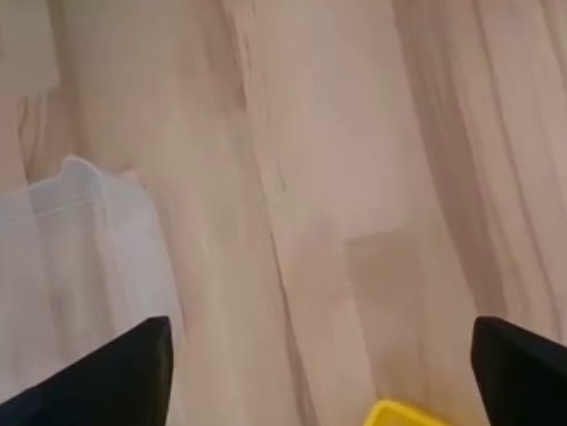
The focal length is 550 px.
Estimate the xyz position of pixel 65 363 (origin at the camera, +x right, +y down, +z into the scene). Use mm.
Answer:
(-168, 116, 415)

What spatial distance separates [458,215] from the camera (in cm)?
35.6

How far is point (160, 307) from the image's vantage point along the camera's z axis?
40.0cm

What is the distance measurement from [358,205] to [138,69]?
0.192m

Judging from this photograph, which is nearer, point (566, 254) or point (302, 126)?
point (566, 254)

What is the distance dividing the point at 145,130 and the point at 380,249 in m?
0.191

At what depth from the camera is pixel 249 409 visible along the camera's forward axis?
381 millimetres

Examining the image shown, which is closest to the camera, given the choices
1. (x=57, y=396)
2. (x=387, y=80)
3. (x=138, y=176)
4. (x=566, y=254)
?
(x=57, y=396)

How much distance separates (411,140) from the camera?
14.37 inches

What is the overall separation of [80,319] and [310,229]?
0.190 m

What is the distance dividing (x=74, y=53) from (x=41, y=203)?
0.118 m

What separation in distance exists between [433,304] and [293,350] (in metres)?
0.099

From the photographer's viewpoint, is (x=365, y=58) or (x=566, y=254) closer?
(x=566, y=254)

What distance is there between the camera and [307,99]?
382mm

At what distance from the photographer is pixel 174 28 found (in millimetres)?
408

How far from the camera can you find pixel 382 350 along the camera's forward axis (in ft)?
1.188

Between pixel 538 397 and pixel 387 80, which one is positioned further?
pixel 387 80

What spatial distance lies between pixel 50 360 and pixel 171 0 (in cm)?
28.6

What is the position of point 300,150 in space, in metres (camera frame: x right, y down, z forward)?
(0.012, -0.042, 0.382)

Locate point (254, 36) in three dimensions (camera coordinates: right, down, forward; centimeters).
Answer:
(-2.0, -12.3, 39.3)

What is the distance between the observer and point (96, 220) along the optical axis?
1.361 feet

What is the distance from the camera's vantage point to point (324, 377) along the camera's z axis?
37.0 cm

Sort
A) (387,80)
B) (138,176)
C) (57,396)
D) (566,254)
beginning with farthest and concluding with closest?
(138,176) > (387,80) > (566,254) > (57,396)
